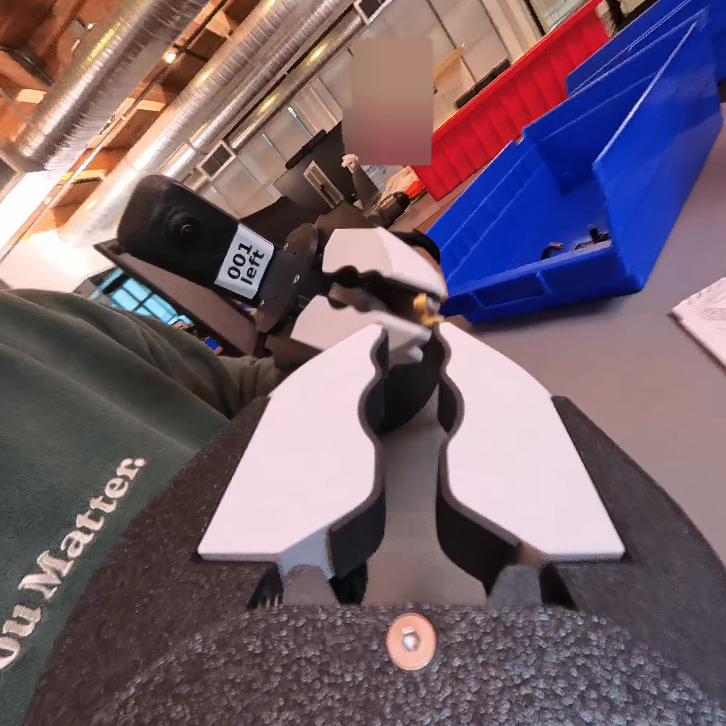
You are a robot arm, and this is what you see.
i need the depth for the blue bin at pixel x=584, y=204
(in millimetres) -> 448 mm
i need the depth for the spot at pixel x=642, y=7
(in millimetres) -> 2715 mm
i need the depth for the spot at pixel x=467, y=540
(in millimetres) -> 70 mm
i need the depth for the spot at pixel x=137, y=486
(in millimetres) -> 273 mm
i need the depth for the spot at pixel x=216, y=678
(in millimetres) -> 49 mm
